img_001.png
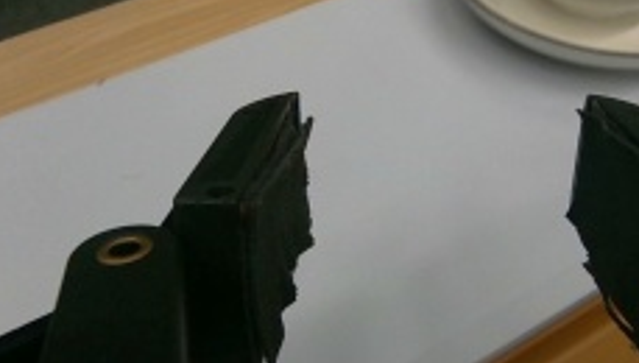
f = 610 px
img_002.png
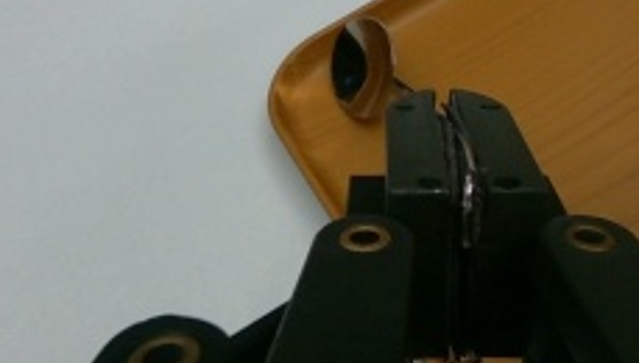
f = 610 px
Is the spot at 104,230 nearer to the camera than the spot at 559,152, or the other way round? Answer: The spot at 559,152 is nearer.
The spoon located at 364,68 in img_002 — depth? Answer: The camera is 21.2 cm from the spoon located at 364,68 in img_002.
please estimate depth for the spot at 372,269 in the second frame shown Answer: Maybe 7.0 cm.
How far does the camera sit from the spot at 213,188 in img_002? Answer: Approximately 23.6 cm.
